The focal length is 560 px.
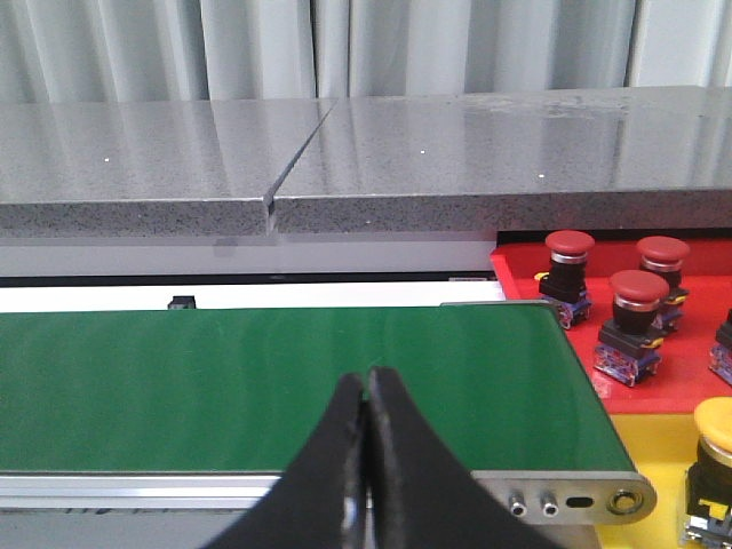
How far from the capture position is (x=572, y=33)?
106.8 cm

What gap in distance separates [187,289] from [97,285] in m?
0.104

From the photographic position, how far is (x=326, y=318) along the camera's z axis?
37.6 cm

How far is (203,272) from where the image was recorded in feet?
1.935

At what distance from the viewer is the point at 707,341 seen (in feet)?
1.473

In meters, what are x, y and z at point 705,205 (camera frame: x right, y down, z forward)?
(0.308, -0.051, 0.511)

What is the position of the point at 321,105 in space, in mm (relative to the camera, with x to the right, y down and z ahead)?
(-72, -277, 1005)

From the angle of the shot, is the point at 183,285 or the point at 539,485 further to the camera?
the point at 183,285

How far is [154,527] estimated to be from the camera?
0.267m

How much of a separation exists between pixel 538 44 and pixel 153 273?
828 millimetres

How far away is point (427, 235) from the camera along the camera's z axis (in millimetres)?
551

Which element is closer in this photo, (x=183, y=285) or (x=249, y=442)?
(x=249, y=442)

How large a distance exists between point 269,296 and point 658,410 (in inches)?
13.75

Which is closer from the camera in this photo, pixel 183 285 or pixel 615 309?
pixel 615 309

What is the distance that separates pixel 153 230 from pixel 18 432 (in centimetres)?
28.8

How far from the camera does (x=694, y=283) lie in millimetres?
537

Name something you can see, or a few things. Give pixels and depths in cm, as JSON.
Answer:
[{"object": "red tray", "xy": [682, 367], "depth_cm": 42.0}, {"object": "yellow tray", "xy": [660, 450], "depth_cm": 33.9}, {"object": "yellow button", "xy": [718, 421], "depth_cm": 26.6}, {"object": "green belt", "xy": [275, 389], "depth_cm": 31.2}]

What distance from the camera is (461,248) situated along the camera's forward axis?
56.0 centimetres
